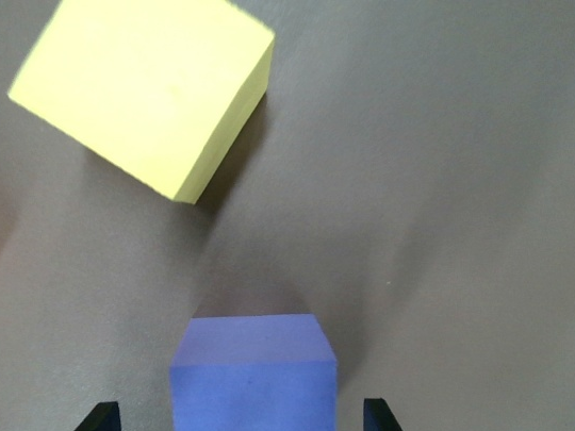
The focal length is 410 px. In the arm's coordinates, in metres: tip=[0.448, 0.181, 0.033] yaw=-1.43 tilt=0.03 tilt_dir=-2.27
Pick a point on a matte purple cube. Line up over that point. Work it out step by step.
Matte purple cube: at (252, 419)
Going straight down, the gripper lands at: (242, 407)
Gap right in the picture ≈ 0.004 m
Gap up in the picture ≈ 0.006 m (as if seen from straight overhead; perspective puts the point's pixel below the landing spot)
Picture right, in the arm's axes = (cos(yaw), sin(yaw)) = (cos(-1.43), sin(-1.43)) = (0.140, -0.990)
Picture up, in the arm's axes = (-sin(yaw), cos(yaw)) = (0.990, 0.140)
Move = gap right × picture right + gap up × picture up = 0.004 × (0.140, -0.990) + 0.006 × (0.990, 0.140) = (0.006, -0.003) m
Goal = tip + move = (0.448, 0.181) + (0.006, -0.003) = (0.454, 0.178) m
Length of the move = √(0.006² + (-0.003)²) = 0.007 m
Lined up to begin with (within 0.02 m)? 0.007 < 0.02, so yes
